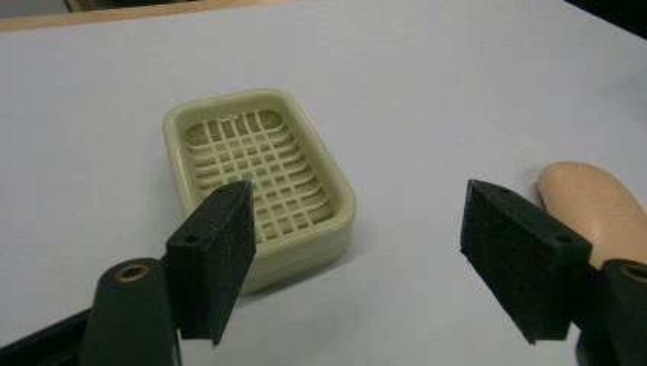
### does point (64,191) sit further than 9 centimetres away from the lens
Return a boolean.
true

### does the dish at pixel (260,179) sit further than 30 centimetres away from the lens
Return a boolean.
false

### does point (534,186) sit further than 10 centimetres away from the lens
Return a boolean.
true

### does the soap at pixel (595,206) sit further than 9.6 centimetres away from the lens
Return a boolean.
true

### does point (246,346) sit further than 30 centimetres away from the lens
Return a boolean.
false

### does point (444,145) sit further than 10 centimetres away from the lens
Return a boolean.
true

